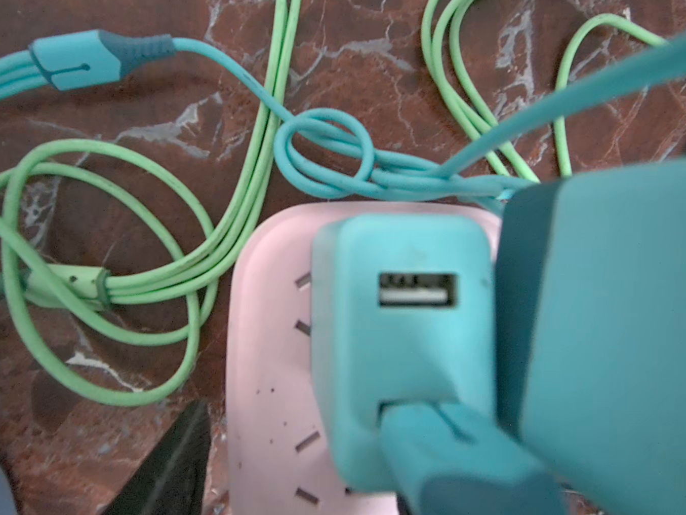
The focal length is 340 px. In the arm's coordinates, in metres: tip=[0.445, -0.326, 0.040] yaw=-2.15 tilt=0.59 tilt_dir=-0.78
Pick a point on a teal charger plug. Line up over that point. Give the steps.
Teal charger plug: pixel (400, 270)
Spot straight below the gripper: (296, 423)
Offset right in the image ≈ 0.009 m
Offset up in the image ≈ 0.039 m
Image right, in the arm's axes = (cos(yaw), sin(yaw)) = (cos(-2.15), sin(-2.15)) = (-0.547, -0.837)
Image up, in the arm's axes = (-sin(yaw), cos(yaw)) = (0.837, -0.547)
Move = offset right · image right + offset up · image up = 0.009 · (-0.547, -0.837) + 0.039 · (0.837, -0.547) = (0.028, -0.029) m
New position = tip + move = (0.445, -0.326) + (0.028, -0.029) = (0.473, -0.355) m
Distance to move = √(0.028² + (-0.029)²) = 0.040 m
Lined up to begin with (within 0.02 m)? 0.040 ≥ 0.02, so no
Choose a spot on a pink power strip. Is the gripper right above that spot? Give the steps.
Pink power strip: pixel (289, 492)
Spot straight below the gripper: (296, 423)
Offset right in the image ≈ -0.003 m
Offset up in the image ≈ -0.016 m
Image right, in the arm's axes = (cos(yaw), sin(yaw)) = (cos(-2.15), sin(-2.15)) = (-0.547, -0.837)
Image up, in the arm's axes = (-sin(yaw), cos(yaw)) = (0.837, -0.547)
Move = offset right · image right + offset up · image up = -0.003 · (-0.547, -0.837) + (-0.016) · (0.837, -0.547) = (-0.012, 0.011) m
New position = tip + move = (0.445, -0.326) + (-0.012, 0.011) = (0.433, -0.315) m
Distance to move = √((-0.012)² + 0.011²) = 0.016 m
Lined up (within 0.02 m)? 0.016 < 0.02, so yes
